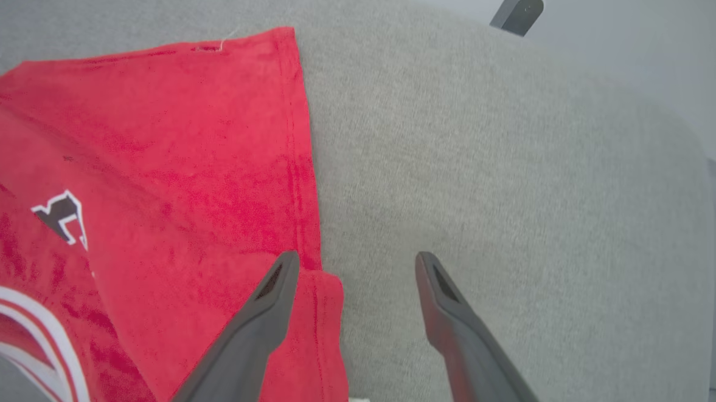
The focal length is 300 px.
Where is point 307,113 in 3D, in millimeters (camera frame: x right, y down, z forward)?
(-39, -67, 231)

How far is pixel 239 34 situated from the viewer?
0.810 feet

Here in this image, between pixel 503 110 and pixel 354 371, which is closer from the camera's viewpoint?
pixel 354 371

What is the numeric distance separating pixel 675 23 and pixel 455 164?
475 mm

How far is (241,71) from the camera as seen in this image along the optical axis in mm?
234

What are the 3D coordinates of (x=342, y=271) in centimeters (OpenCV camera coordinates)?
(-1.1, 4.9, 20.7)

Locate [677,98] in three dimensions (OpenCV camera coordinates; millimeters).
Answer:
(552, -179, 506)

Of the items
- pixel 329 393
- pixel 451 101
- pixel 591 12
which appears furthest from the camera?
pixel 591 12

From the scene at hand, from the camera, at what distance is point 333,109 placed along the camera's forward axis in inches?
9.34

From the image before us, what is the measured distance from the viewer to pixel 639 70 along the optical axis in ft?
1.606

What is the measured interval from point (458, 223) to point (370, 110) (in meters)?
0.112

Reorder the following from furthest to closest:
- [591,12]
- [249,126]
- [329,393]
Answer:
[591,12]
[249,126]
[329,393]

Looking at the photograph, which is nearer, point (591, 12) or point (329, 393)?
point (329, 393)

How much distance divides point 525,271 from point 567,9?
44.9cm

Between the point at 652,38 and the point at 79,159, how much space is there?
716 mm

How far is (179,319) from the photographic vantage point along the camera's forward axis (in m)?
0.165

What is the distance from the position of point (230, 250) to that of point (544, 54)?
0.340 metres

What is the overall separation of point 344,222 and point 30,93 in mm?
252

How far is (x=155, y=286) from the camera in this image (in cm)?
16.7

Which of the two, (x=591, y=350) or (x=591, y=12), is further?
(x=591, y=12)

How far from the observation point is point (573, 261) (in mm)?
239

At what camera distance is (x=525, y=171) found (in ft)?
0.825

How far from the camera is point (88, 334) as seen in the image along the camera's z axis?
178 mm
